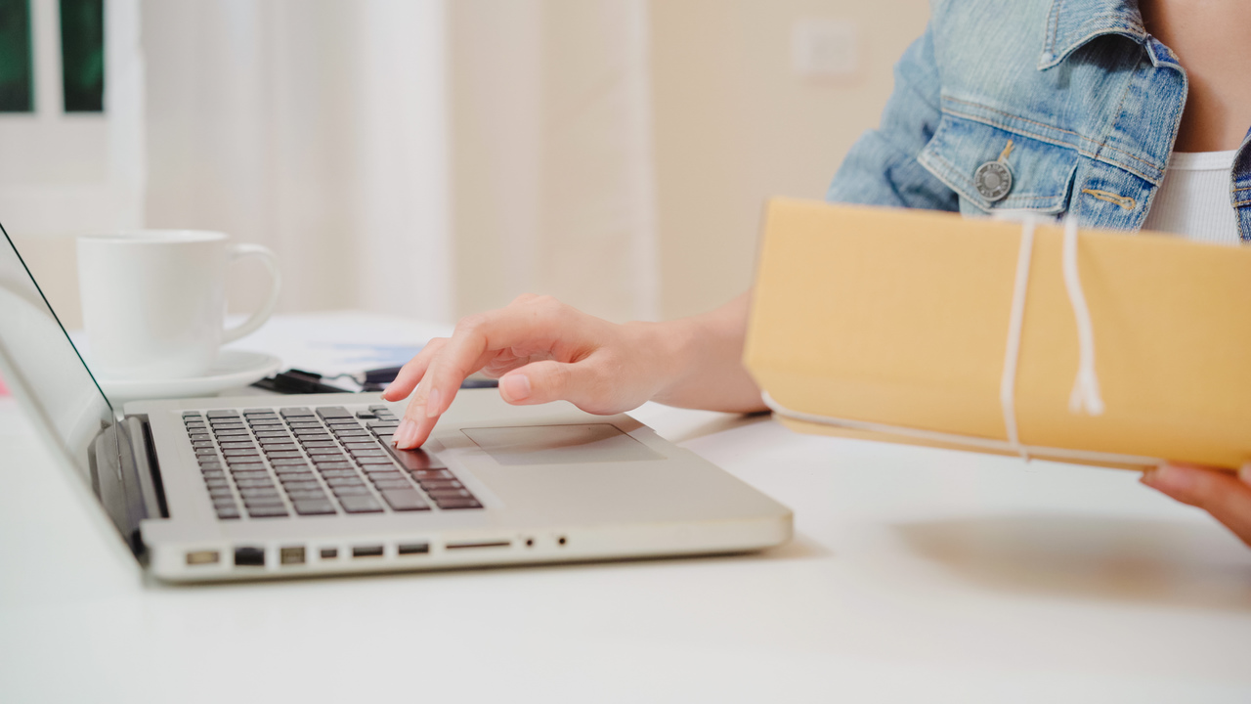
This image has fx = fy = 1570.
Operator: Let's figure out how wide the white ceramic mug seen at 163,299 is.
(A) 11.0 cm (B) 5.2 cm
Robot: A
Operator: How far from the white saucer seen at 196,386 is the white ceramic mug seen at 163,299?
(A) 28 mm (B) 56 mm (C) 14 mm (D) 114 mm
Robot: B
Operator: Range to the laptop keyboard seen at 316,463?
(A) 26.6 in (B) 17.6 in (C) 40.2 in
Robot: A
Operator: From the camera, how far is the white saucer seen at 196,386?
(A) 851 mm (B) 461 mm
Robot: A
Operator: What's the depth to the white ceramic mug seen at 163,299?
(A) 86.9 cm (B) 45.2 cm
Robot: A
